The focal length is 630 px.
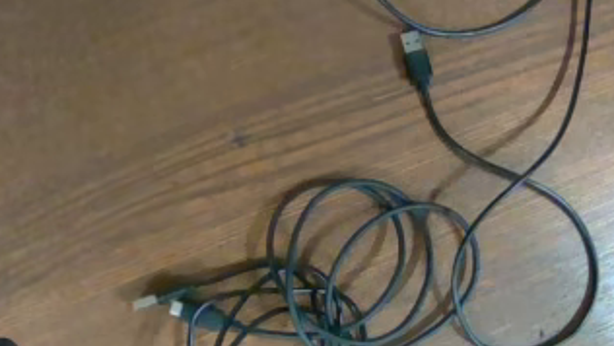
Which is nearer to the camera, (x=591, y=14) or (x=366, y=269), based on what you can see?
(x=366, y=269)

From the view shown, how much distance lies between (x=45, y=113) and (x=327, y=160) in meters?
0.164

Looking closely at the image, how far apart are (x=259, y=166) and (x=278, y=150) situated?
15 mm

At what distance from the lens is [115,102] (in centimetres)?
37.1

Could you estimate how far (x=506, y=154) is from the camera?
384 mm

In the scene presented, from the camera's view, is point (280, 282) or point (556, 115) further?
point (556, 115)

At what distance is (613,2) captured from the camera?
1.319ft

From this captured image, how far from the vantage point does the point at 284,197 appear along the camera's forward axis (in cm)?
37.0

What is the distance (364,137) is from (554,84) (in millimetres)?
128

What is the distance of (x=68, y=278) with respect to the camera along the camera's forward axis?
35.7cm

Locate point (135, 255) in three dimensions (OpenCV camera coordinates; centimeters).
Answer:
(-9.6, 4.6, 36.1)

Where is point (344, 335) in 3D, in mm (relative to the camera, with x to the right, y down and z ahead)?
(22, 92, 362)

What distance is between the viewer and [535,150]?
0.386m

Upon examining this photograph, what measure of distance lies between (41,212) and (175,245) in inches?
3.00

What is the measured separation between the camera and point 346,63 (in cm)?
38.4

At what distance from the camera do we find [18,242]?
1.172 ft

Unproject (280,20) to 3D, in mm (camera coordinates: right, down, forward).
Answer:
(-15, -93, 384)

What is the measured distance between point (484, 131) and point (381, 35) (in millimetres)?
87

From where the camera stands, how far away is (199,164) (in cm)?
37.0

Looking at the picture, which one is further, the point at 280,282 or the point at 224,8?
the point at 224,8

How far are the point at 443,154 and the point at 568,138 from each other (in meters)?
0.082
